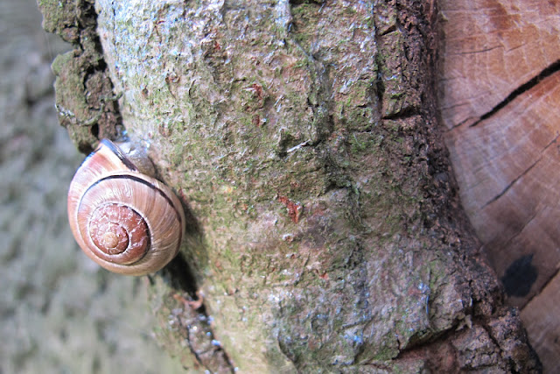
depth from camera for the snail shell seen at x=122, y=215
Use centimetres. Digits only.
8.3
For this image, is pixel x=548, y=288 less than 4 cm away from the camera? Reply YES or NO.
NO
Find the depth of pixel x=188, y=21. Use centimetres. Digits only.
7.4
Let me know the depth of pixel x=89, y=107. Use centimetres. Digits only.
9.3
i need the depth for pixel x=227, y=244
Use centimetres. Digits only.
8.4
